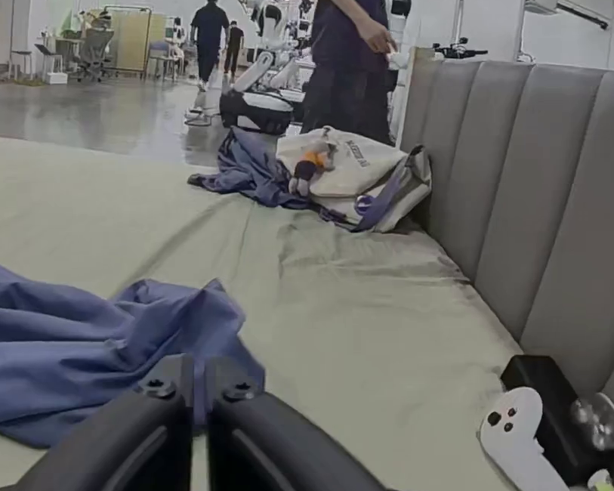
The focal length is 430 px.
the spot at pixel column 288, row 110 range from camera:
401.8 centimeters
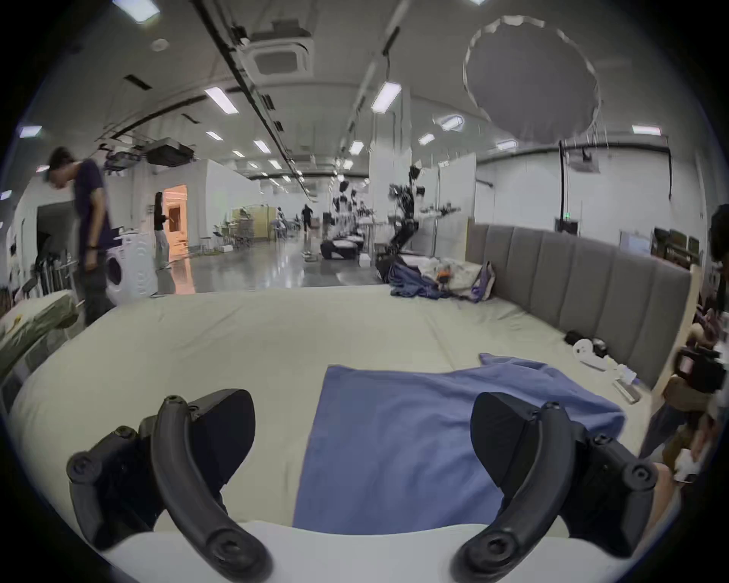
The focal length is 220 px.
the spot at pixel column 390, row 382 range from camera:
40.1 centimeters
